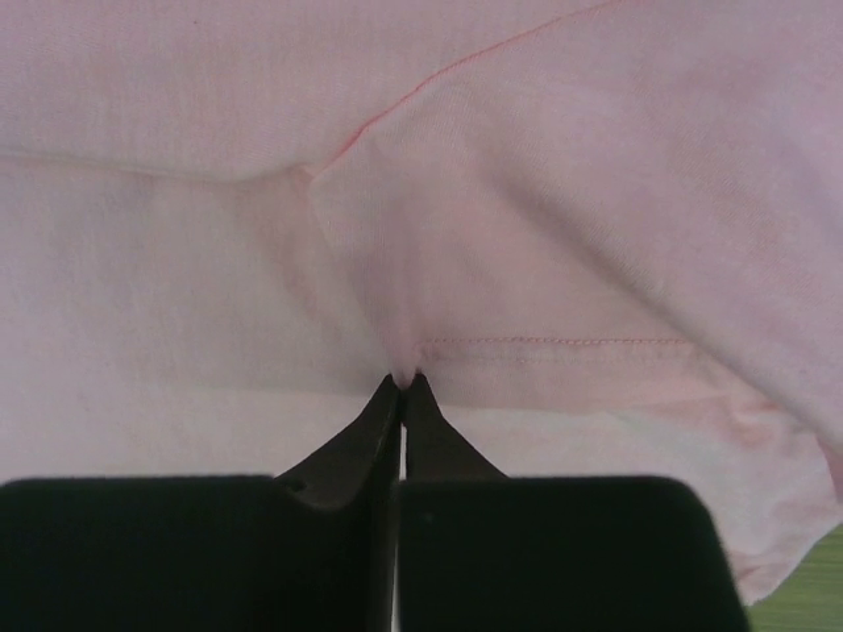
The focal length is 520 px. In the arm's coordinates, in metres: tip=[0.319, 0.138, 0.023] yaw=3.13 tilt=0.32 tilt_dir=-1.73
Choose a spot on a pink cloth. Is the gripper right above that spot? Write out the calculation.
Pink cloth: pixel (563, 207)
Going straight down, the gripper lands at: (405, 387)
Error right in the picture ≈ 0.038 m
Error up in the picture ≈ 0.053 m
Picture right, in the arm's axes = (cos(yaw), sin(yaw)) = (cos(3.13), sin(3.13)) = (-1.000, 0.012)
Picture up, in the arm's axes = (-sin(yaw), cos(yaw)) = (-0.012, -1.000)
Move = error right × picture right + error up × picture up = 0.038 × (-1.000, 0.012) + 0.053 × (-0.012, -1.000) = (-0.039, -0.053) m
New position = tip + move = (0.319, 0.138) + (-0.039, -0.053) = (0.280, 0.085) m
Distance to move = √((-0.039)² + (-0.053)²) = 0.066 m
Lined up (within 0.02 m)? 0.066 ≥ 0.02, so no
